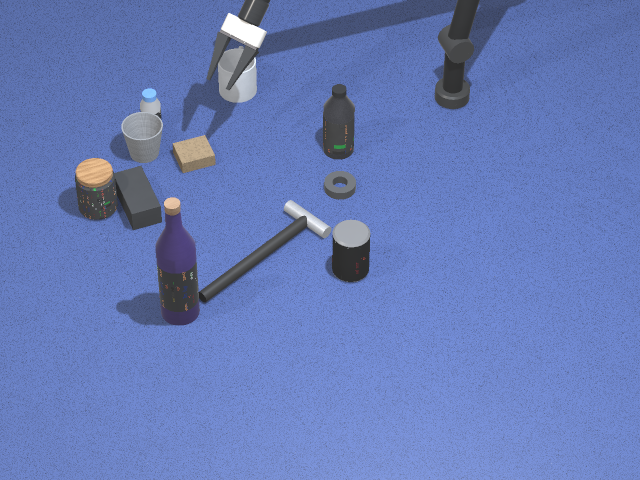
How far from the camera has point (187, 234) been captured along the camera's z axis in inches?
137.56

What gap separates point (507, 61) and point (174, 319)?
3.437 ft

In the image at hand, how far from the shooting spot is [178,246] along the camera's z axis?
348.1cm

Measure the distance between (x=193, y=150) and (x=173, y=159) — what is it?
53 millimetres

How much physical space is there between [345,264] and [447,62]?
57.7cm

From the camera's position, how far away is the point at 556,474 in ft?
11.105

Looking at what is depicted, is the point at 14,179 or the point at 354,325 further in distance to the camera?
the point at 14,179

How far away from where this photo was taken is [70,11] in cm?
427.7

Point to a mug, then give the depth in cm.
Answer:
[244, 83], 403.1 cm

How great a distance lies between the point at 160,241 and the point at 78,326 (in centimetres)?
27.1

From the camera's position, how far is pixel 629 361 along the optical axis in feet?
11.707

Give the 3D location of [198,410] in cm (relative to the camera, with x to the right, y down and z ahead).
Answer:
(-22.7, 31.8, 348.3)

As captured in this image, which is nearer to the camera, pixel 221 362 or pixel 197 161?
pixel 221 362

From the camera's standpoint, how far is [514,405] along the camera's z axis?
3.494m

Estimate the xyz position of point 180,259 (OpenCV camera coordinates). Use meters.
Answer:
(-0.261, 0.036, 3.492)

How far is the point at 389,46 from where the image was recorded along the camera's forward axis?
419.7cm

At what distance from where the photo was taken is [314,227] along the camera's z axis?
12.408 ft

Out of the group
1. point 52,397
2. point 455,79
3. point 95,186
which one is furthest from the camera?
point 455,79
